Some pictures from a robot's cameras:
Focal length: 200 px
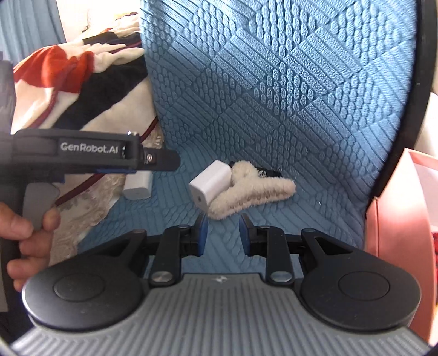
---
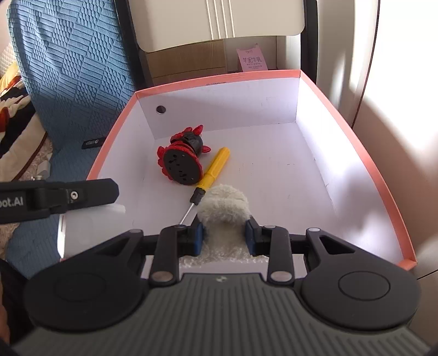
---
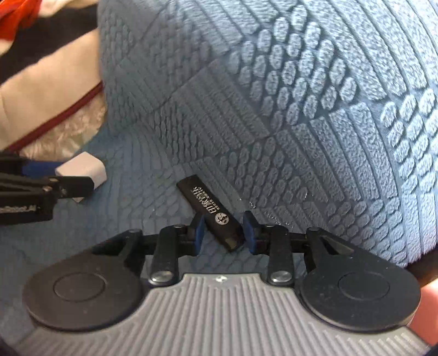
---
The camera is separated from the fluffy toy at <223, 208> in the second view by 12 cm.
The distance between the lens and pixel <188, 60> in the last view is 16 cm.
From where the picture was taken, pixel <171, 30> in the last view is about 15 cm away.
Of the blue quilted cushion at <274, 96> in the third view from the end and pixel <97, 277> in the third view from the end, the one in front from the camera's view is pixel <97, 277> in the third view from the end.
